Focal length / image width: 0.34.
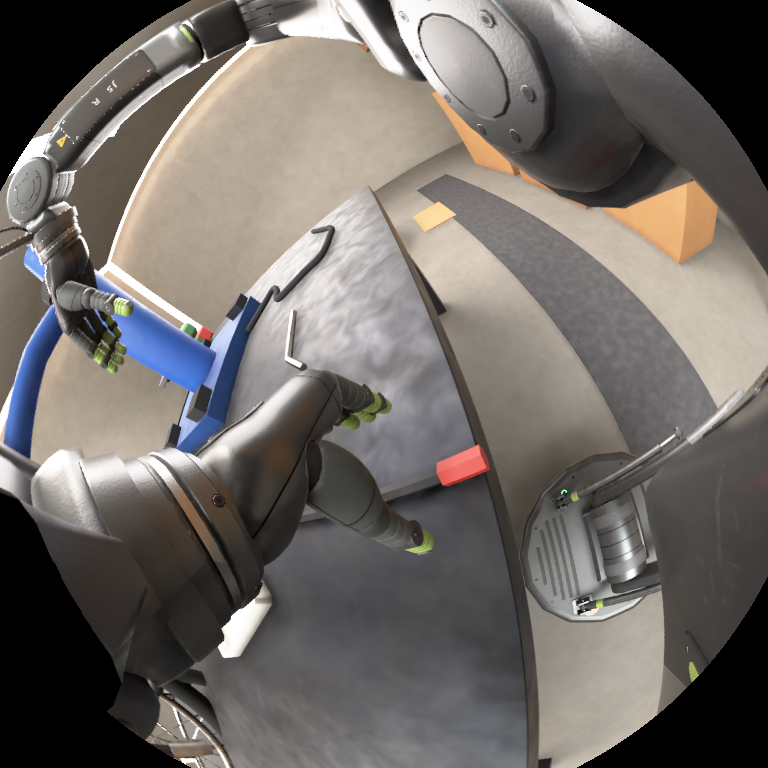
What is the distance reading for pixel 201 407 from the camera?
57.4 centimetres

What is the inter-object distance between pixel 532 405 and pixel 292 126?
5512 mm

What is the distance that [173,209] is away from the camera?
3.308 metres

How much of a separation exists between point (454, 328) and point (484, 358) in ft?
0.963

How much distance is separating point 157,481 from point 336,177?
551.3 centimetres

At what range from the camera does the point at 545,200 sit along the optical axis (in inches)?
55.93

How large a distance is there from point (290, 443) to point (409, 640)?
0.762ft

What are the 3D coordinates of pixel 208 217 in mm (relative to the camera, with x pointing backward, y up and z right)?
(-3767, 3511, -3700)

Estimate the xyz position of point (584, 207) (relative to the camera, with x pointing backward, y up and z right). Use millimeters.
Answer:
(-1148, 1269, 1442)

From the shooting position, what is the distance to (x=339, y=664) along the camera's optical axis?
6.43 inches

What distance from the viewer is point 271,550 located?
64 mm

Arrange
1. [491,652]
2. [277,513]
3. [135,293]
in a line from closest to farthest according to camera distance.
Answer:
[277,513]
[491,652]
[135,293]

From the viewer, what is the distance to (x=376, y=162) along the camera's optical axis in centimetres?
362.6

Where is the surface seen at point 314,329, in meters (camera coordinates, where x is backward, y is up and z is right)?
(-0.512, 0.112, -0.143)

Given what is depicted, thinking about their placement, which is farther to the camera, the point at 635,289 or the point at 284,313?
the point at 635,289

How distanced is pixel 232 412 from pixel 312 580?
1.673 feet

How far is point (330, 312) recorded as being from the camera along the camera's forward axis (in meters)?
0.505

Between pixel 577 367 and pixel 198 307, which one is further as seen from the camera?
pixel 198 307

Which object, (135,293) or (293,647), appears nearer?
(293,647)

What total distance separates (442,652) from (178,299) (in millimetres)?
7787

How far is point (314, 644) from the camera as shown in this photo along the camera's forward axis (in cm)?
19.1

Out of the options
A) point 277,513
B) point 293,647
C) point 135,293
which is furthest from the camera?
point 135,293

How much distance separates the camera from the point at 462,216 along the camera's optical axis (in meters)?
1.913
